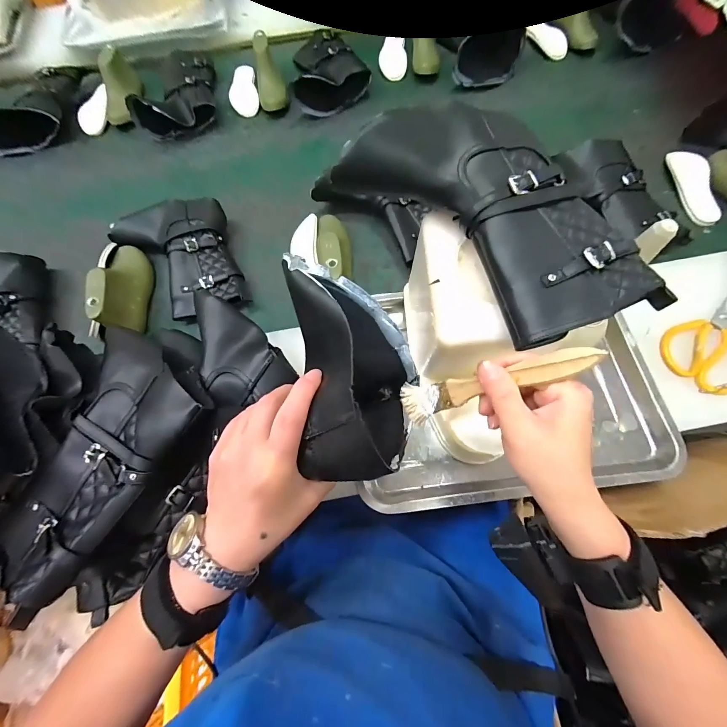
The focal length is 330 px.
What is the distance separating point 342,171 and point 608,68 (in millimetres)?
931

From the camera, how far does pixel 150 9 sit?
2.510 ft

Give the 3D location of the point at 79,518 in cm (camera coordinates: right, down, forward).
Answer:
(-26.0, 14.2, 30.4)

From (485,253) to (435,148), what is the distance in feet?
0.336

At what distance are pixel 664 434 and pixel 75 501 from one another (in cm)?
63.9

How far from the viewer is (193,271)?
1.805 ft

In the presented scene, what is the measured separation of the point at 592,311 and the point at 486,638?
35.4cm

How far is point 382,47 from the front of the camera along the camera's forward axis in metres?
0.806

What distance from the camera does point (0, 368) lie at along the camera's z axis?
35.5 centimetres

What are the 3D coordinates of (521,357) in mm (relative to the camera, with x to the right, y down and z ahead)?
(109, -4, 230)

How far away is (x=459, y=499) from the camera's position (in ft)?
1.241

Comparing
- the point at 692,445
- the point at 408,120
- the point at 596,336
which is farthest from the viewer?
the point at 692,445

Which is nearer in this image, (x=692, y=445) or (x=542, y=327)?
(x=542, y=327)

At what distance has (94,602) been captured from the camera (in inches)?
13.10

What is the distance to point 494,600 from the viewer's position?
393 mm

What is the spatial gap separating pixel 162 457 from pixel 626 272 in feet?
1.431

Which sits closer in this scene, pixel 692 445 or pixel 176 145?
pixel 692 445

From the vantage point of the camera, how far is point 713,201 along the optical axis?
1.971 ft

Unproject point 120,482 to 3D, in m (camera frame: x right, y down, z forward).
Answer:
(-0.224, 0.110, 0.306)

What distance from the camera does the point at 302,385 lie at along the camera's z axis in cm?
22.3

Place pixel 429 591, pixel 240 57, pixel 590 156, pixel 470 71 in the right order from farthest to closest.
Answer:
1. pixel 240 57
2. pixel 470 71
3. pixel 590 156
4. pixel 429 591

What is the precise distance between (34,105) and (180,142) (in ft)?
0.957

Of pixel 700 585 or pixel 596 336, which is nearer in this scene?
pixel 596 336
